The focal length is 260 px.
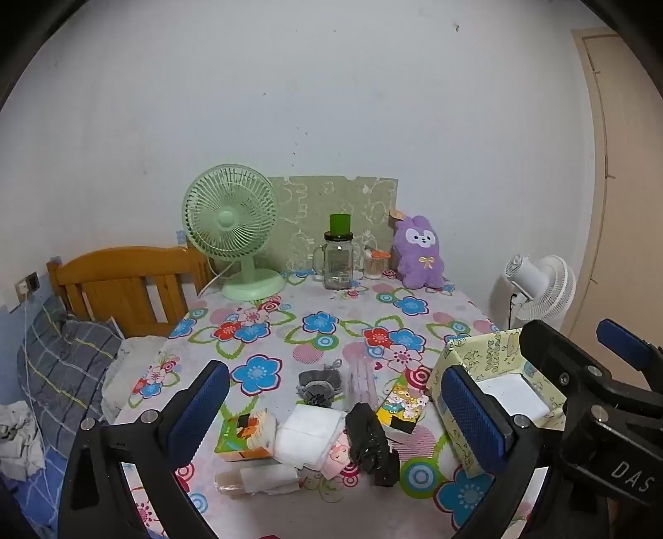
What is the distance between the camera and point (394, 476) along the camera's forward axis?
193 millimetres

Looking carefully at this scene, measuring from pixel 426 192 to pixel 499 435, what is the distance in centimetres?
76.3

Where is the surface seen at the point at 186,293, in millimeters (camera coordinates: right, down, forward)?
(-498, 12, 760)

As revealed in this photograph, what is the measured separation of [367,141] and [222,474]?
780 mm

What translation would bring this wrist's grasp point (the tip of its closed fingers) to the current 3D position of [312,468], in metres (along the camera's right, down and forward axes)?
(-0.023, 0.151, 0.088)

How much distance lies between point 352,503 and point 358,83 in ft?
2.89

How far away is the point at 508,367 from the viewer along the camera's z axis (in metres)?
0.32

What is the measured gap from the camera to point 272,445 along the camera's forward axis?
0.23m

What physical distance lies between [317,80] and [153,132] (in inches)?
20.59

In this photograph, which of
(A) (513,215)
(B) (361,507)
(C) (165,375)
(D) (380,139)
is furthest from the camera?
(A) (513,215)

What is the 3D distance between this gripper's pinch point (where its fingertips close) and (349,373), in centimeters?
25.8

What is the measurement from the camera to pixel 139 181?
23.14 inches

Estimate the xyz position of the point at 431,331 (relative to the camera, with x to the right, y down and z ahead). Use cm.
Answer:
(19.4, 8.3, 48.0)

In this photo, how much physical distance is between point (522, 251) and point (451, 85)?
0.67 metres

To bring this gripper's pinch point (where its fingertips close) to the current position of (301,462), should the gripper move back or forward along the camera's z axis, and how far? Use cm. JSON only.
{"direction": "forward", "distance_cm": 8.9}

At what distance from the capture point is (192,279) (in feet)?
2.43

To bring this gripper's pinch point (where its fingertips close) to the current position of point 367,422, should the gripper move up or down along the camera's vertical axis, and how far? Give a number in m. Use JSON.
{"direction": "down", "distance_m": 0.108}

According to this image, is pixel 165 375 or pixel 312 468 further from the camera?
pixel 165 375

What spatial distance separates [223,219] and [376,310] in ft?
1.24

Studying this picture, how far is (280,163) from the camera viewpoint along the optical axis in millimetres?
636

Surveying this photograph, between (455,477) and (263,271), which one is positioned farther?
(263,271)

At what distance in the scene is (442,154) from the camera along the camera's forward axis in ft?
2.13

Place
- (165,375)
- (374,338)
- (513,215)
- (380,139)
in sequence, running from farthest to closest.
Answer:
(513,215) → (380,139) → (374,338) → (165,375)

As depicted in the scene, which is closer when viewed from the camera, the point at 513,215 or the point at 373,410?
the point at 373,410

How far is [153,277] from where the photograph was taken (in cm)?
70.8

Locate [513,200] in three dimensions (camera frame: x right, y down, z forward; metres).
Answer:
(0.650, -0.324, 0.718)

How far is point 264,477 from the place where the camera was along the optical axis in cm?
20.8
